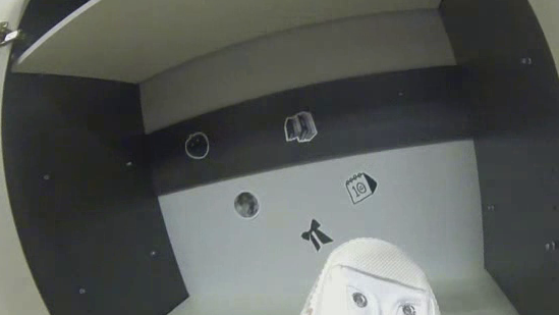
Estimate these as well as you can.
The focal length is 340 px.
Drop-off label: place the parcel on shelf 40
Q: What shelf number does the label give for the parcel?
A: The label says shelf 40.
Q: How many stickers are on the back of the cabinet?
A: Five stickers
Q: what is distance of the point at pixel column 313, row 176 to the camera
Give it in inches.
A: 18.6 inches.
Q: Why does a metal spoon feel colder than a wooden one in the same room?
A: Metal conducts heat away from your hand faster than wood does.
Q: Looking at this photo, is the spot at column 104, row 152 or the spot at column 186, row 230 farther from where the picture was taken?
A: The spot at column 186, row 230.
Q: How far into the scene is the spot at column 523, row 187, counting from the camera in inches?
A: 9.0 inches.
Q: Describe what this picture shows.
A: It shows the inside of an open cabinet with dark side walls and a few small stickers on its back panel, with a pale mesh-textured object with eyes drawn on it at the bottom edge.
